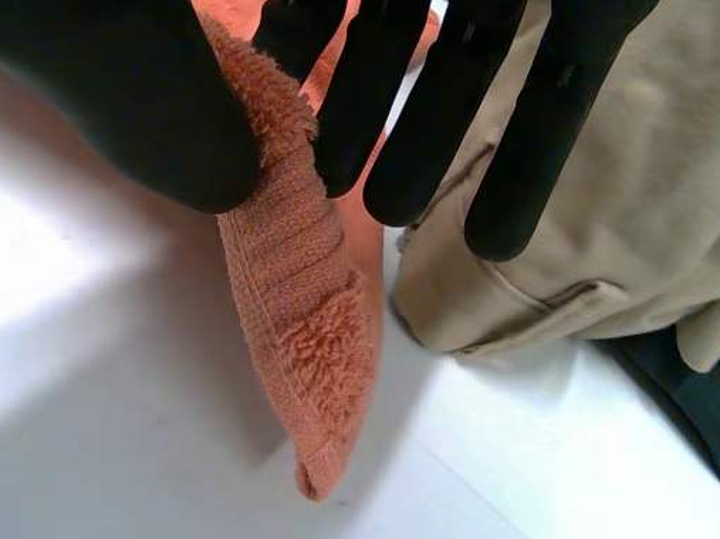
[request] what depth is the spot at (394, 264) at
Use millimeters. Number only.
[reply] 198
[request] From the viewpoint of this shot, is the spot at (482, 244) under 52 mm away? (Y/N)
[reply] N
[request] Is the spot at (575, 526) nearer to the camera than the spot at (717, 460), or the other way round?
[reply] spot at (575, 526)
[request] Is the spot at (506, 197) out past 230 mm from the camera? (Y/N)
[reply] N
